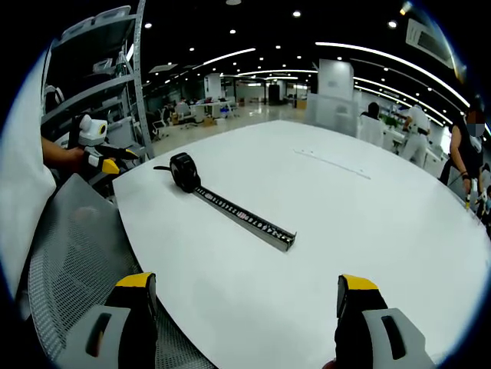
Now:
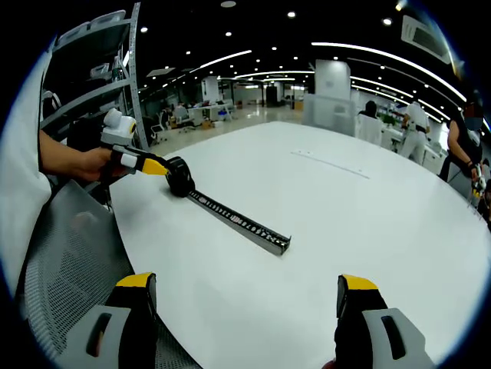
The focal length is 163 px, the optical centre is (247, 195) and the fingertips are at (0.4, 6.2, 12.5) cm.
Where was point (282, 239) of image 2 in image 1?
[288, 235]
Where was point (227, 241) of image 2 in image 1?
[232, 236]
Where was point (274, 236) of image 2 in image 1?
[279, 232]
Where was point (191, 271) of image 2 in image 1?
[197, 266]
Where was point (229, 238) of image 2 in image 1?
[234, 234]
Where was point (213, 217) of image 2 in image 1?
[219, 213]
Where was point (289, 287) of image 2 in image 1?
[293, 282]
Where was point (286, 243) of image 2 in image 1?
[291, 239]
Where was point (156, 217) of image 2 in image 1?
[162, 212]
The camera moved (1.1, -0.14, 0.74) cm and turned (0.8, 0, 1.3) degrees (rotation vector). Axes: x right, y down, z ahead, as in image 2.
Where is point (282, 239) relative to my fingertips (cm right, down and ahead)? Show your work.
Match in image 1: (288, 235)
Lens distortion: small
Corrected for the turn = (288, 235) rotated by (-0.8, 0, -1.3) degrees = (289, 236)
Disparity in x = 289 - 282 = 7 px, too small to triangulate
Estimated depth ≈ 22.9 cm
Right of the camera ≈ 5.2 cm
Down from the camera ≈ 6.5 cm
From the fingertips = (right, down, depth) - fingertips = (5.2, 6.5, 22.9) - (0.4, 6.2, 12.5) = (4.8, 0.3, 10.4) cm
Would the fingertips close on that exact spot? no
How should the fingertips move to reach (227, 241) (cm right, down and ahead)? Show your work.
Match in image 1: (232, 236)
Lens distortion: small
Corrected for the turn = (232, 236) rotated by (-0.8, 0, -1.3) degrees = (233, 239)
Disparity in x = 233 - 227 = 6 px, too small to triangulate
Estimated depth ≈ 24.4 cm
Right of the camera ≈ -3.1 cm
Down from the camera ≈ 7.0 cm
From the fingertips = (right, down, depth) - fingertips = (-3.1, 7.0, 24.4) - (0.4, 6.2, 12.5) = (-3.5, 0.8, 11.9) cm
Would the fingertips close on that exact spot? no
